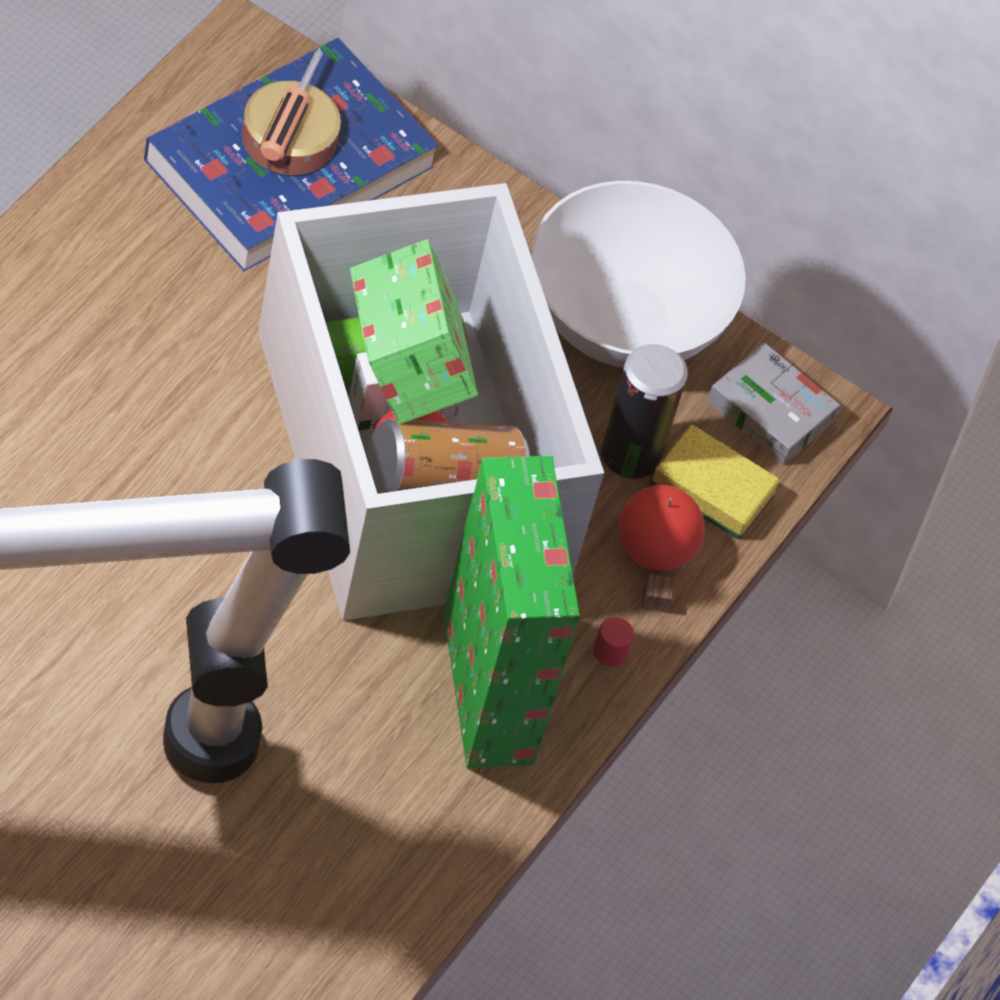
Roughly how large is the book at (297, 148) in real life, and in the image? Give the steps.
Real span: about 21.9 cm
Edge pixels: (188, 208), (393, 96)
Span in the image = sqrt((393 - 188)^2 + (208 - 96)^2) = 234 px
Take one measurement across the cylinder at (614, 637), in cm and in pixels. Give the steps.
Real span: about 4.0 cm
Edge pixels: (606, 664), (621, 618)
Span in the image = sqrt((621 - 606)^2 + (664 - 618)^2) = 48 px
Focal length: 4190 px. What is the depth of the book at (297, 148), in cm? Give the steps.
Distance = focal length * real span / span in the image = 4190 * 21.9 / 234 = 392.1 cm
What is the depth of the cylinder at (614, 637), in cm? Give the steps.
Distance = focal length * real span / span in the image = 4190 * 4.0 / 48 = 349.2 cm
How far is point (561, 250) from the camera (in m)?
3.697
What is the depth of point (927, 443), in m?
4.107
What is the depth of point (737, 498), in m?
3.580
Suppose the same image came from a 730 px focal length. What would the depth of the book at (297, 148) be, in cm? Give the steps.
Distance = focal length * real span / span in the image = 730 * 21.9 / 234 = 68.3 cm
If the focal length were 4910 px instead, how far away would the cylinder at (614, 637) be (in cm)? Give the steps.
Distance = focal length * real span / span in the image = 4910 * 4.0 / 48 = 409.2 cm
